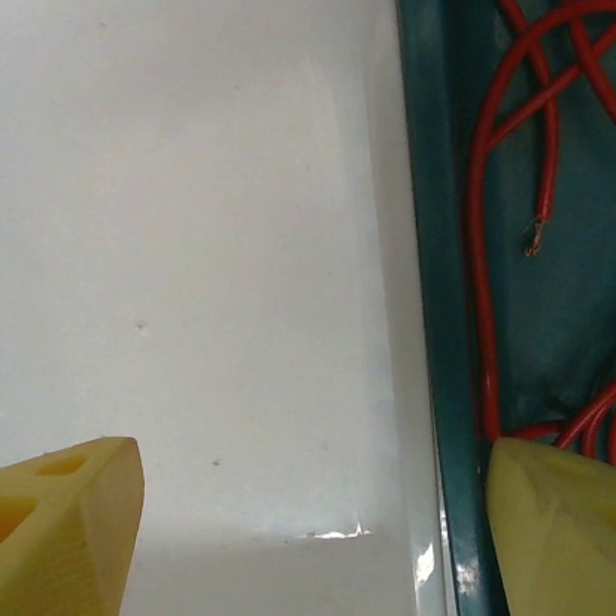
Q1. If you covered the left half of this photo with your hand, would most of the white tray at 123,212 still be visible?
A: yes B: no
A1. B

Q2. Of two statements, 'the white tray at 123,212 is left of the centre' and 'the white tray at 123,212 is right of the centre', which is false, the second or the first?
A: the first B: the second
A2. B

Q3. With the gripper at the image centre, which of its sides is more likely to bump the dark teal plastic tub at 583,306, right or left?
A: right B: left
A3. A

